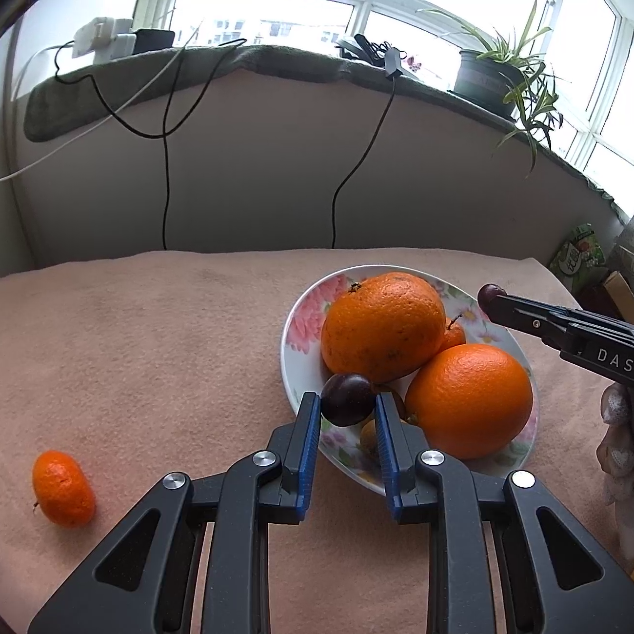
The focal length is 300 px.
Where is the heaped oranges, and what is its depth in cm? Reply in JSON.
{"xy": [383, 334], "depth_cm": 14.1}
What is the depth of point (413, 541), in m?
0.126
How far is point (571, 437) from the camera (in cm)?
19.3
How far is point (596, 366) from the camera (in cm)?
10.7
